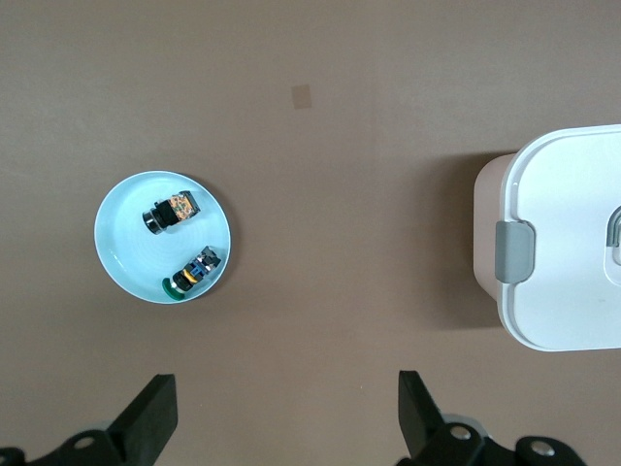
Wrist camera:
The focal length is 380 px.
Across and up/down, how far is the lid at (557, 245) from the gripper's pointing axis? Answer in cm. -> Aligning the claw with the lid at (557, 245) in the end effector's frame takes 26.0 cm to the right and 3.5 cm up.
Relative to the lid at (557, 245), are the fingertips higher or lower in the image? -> The fingertips are lower in the image.
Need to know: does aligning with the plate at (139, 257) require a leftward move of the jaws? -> yes
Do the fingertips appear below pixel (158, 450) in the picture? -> No.
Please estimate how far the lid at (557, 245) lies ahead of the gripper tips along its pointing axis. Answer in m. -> To be level with the lid at (557, 245), the gripper must still advance 0.222 m.
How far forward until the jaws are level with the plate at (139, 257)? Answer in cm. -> Looking down the gripper's axis, the fingertips are behind the plate at (139, 257) by 36.9 cm.
